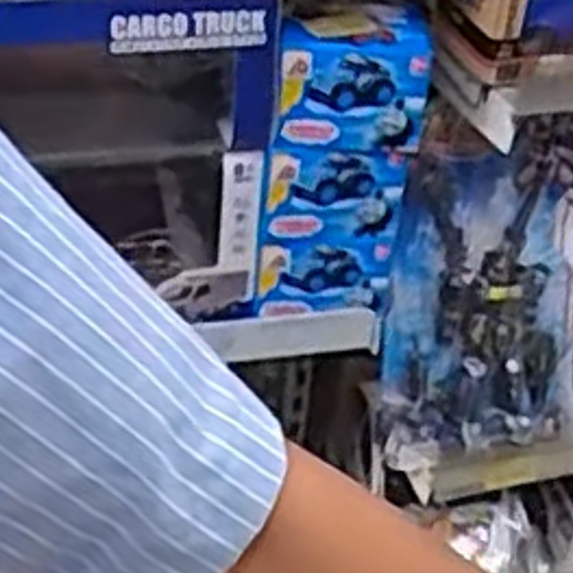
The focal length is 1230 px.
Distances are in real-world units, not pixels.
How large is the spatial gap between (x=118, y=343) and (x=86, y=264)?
0.023 metres

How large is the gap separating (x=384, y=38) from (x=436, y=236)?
0.791 ft

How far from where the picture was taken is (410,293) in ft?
3.499

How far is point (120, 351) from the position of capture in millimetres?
338

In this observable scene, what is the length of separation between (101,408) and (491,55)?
63.5 centimetres

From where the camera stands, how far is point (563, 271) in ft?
3.628

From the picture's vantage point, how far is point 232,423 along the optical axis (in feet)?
1.224

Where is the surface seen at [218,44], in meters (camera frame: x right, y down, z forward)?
(-0.047, -0.167, 0.839)

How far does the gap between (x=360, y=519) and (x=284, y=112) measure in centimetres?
52.5

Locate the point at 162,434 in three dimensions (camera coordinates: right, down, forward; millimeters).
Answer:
(-35, 41, 350)

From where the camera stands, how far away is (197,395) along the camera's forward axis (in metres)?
0.365

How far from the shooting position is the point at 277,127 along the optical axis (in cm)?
88.5

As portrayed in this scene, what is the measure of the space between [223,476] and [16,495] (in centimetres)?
6.4

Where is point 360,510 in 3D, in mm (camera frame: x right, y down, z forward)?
(24, 71, 398)

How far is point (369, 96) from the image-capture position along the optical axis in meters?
0.884

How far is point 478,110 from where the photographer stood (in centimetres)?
92.7

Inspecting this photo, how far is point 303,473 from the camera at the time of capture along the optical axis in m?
0.398
